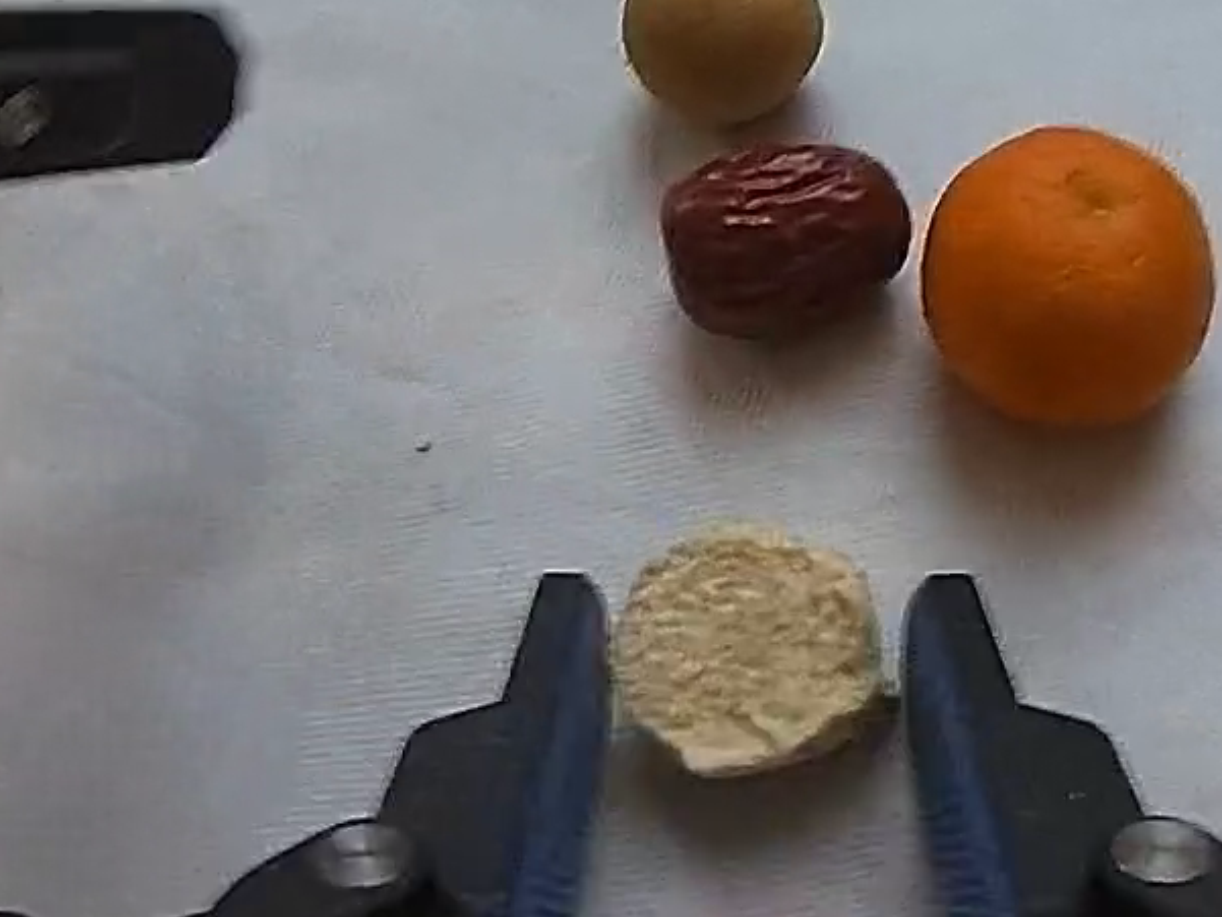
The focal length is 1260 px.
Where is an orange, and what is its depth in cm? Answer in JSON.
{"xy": [1066, 255], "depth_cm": 12.0}
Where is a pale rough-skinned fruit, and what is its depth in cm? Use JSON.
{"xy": [716, 25], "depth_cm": 15.0}
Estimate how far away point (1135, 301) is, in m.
0.119
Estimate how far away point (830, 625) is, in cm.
11.5
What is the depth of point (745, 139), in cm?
16.3
